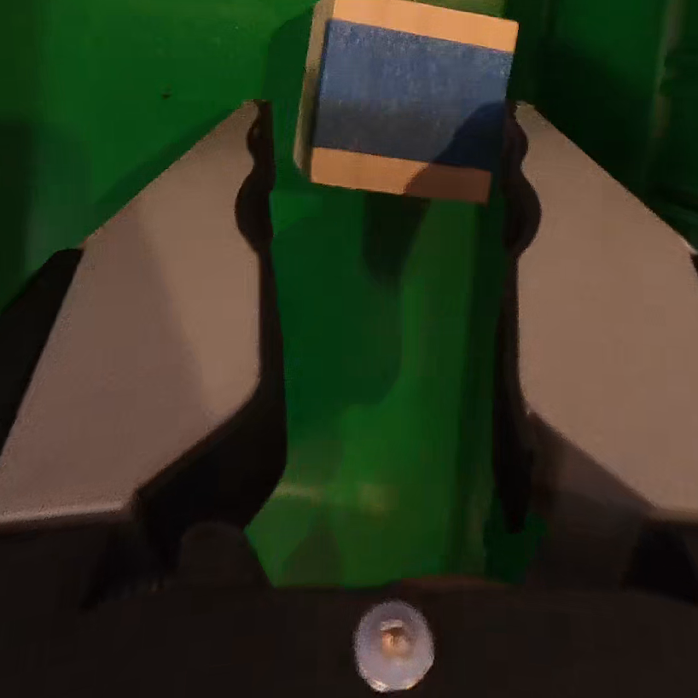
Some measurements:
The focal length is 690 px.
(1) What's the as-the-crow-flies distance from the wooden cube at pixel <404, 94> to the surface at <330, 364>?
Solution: 85mm
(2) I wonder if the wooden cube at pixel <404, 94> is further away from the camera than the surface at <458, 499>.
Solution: no
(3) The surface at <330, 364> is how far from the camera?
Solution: 193mm
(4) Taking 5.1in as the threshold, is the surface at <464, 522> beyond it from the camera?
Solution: yes
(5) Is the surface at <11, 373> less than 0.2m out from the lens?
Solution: yes
